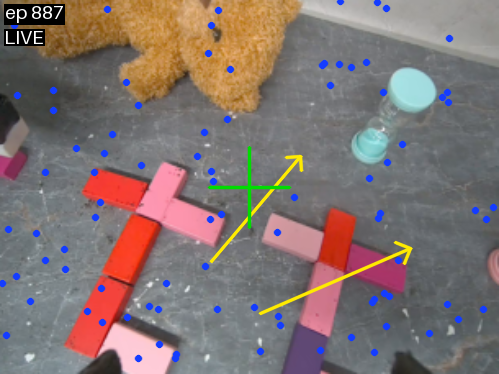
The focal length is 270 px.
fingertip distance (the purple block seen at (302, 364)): 7in
